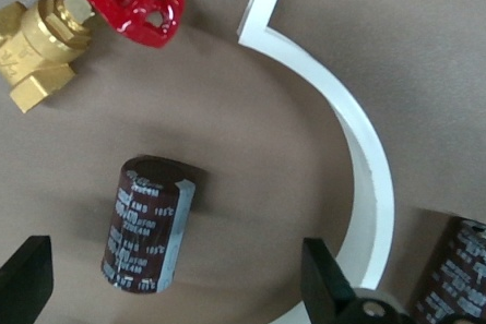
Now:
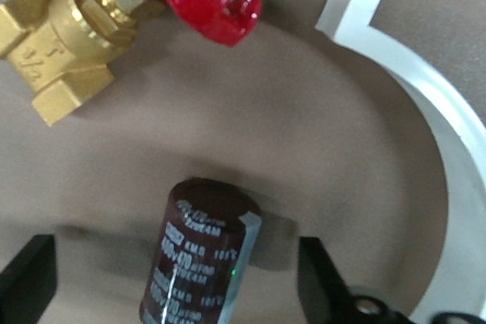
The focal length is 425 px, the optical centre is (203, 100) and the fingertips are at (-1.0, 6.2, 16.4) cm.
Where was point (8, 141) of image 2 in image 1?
out of view
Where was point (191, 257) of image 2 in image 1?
[136, 214]
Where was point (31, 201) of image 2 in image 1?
[13, 177]
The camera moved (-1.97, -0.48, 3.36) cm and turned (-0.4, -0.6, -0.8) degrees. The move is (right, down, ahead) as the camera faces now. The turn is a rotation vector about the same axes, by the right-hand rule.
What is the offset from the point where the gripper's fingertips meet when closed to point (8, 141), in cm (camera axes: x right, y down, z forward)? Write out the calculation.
In image 1: out of view, so can't triangulate
Depth ≈ 14.6 cm
Right of the camera = (x - centre x) * depth / focal length = (8 - 203) * 14.6 / 425 = -6.7 cm
Down from the camera = (y - centre y) * depth / focal length = (141 - 100) * 14.6 / 425 = 1.4 cm
From the fingertips = (right, down, depth) - fingertips = (-6.7, 1.4, 14.6) - (-1.0, 6.2, 16.4) = (-5.7, -4.8, -1.8) cm
Would closing now pinch that exact spot? no
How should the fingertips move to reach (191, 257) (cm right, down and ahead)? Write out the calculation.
In image 1: (136, 214)
Lens distortion: small
Without the rotation = (136, 214) rotated by (0.4, 0.6, 0.8) degrees = (139, 210)
Parallax in x = 139 - 191 = -52 px
Pixels from centre = 139 - 203 = -64 px
Depth = (focal length * move right - pixels from centre * move ahead) / parallax = (425 * (-1.97) - (-64) * 3.36) / (-52) = (-837.25 - (-215.04)) / (-52) = -622.21 / (-52) = 12.0 cm
Right of the camera = (x - centre x) * depth / focal length = (191 - 203) * 12.0 / 425 = -0.3 cm
Down from the camera = (y - centre y) * depth / focal length = (257 - 100) * 12.0 / 425 = 4.4 cm
From the fingertips = (right, down, depth) - fingertips = (-0.3, 4.4, 12.0) - (-1.0, 6.2, 16.4) = (0.7, -1.8, -4.4) cm
Would closing now pinch that exact spot? no
